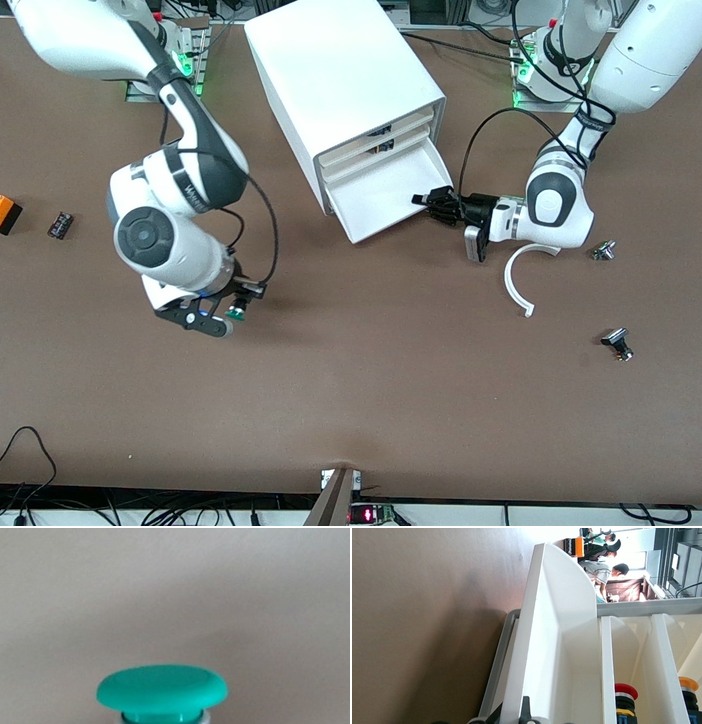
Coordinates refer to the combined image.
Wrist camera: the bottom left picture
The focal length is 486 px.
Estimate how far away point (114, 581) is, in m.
0.32
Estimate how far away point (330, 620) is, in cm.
31.5
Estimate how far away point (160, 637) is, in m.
0.32
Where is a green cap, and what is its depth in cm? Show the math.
Location: (164, 688)
Edges: (96, 696), (226, 696)
Size in pixels = 226 - 96 = 130 px
Real size ≈ 3.7 cm
Depth = focal length * real size / size in pixels = 486 * 3.7 / 130 = 13.8 cm
